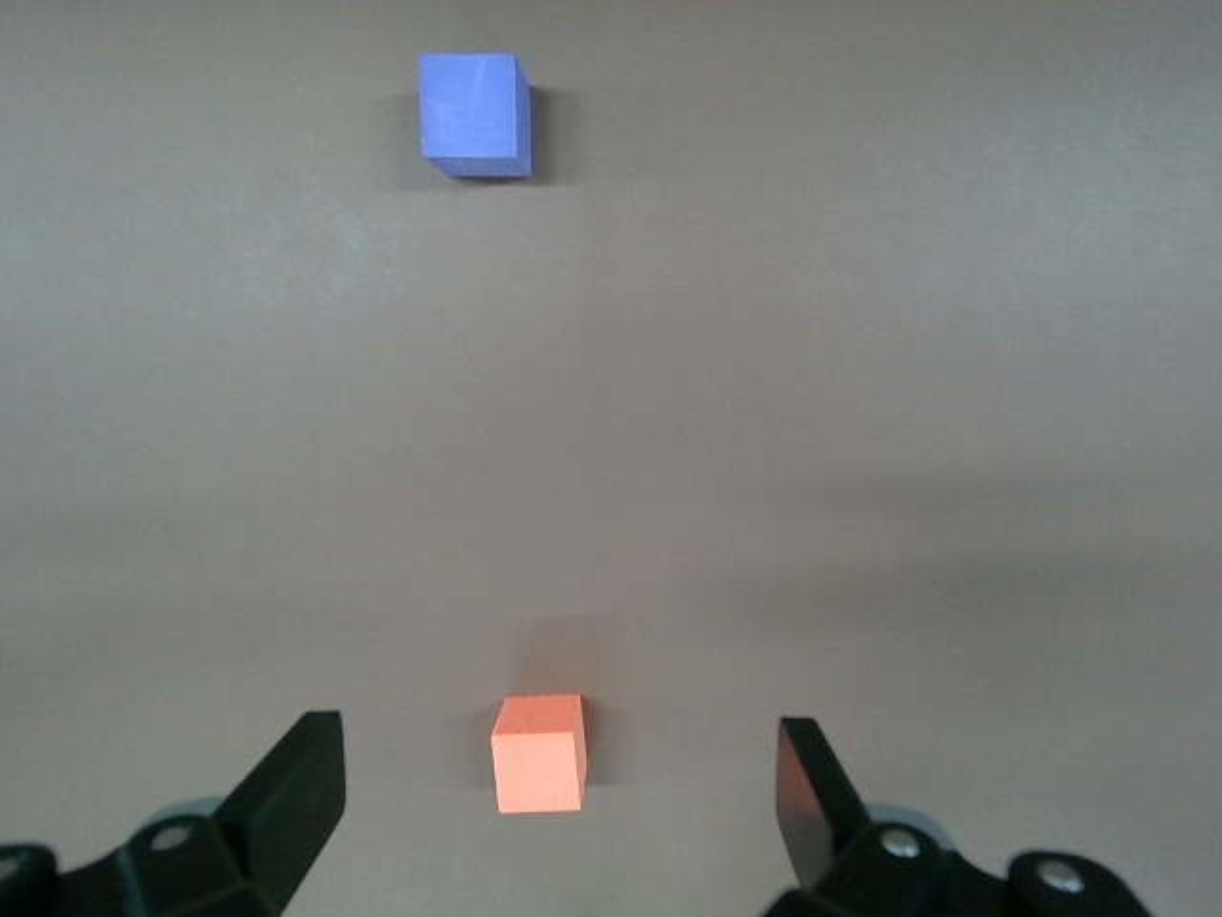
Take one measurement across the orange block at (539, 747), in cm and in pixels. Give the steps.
Real size ~ 8.3 cm
Edge pixels: (539, 696), (539, 812)
Size in the image = 812 - 696 = 116 px
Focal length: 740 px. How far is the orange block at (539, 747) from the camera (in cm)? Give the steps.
Distance = focal length * real size / size in the image = 740 * 8.3 / 116 = 52.9 cm
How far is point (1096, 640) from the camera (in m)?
0.56
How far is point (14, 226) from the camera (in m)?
0.53
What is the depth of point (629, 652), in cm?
57.3
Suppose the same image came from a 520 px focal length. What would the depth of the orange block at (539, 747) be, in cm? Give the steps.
Distance = focal length * real size / size in the image = 520 * 8.3 / 116 = 37.2 cm
